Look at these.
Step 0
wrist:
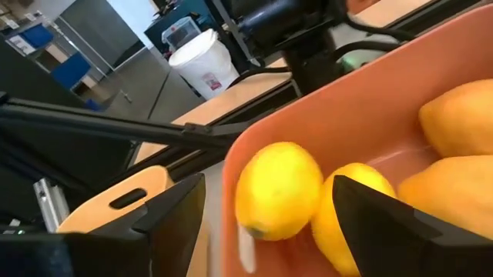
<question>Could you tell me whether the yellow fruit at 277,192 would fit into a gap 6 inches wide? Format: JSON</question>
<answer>{"answer": true}</answer>
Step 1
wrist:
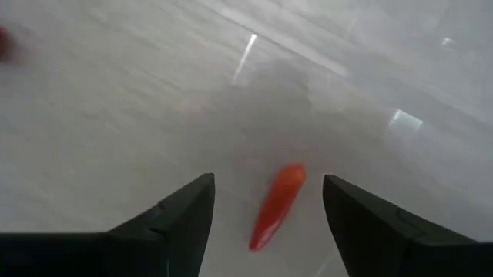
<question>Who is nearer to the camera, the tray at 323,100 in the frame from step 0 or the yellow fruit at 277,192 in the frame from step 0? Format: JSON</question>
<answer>{"answer": "yellow fruit"}</answer>
